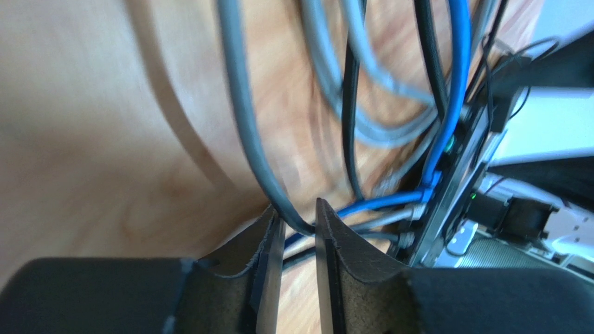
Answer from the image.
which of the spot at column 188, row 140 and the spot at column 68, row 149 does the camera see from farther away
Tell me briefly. Looks like the spot at column 188, row 140.
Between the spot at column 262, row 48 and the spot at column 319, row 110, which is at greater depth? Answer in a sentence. The spot at column 319, row 110 is the more distant one.
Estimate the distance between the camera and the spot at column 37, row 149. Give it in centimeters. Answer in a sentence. The depth is 7.2 centimetres.
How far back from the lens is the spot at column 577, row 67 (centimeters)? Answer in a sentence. It's roughly 20.6 centimetres from the lens.
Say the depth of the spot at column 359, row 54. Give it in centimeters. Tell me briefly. About 13.8 centimetres from the camera.
